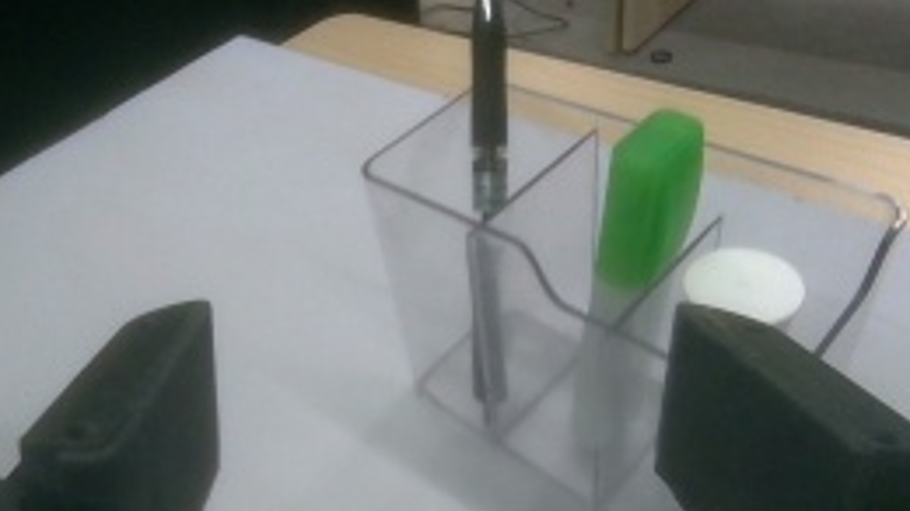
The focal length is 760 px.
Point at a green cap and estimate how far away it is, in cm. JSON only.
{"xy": [656, 152], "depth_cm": 17.3}
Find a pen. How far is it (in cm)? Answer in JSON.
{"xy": [488, 33], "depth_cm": 23.4}
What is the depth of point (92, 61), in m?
1.052
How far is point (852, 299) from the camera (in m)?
0.176
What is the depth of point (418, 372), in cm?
28.0
